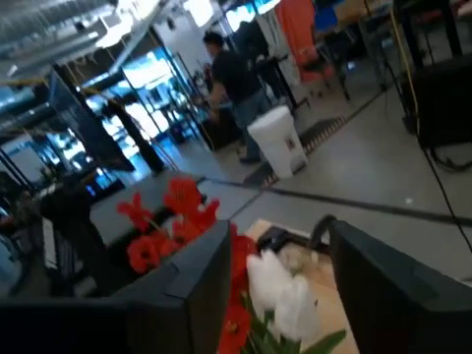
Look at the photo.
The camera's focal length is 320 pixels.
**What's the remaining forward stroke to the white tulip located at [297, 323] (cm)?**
6.9

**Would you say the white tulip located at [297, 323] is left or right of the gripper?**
right

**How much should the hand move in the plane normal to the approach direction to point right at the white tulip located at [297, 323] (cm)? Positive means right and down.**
[1.9, 10.9]

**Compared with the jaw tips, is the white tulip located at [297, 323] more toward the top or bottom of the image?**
bottom

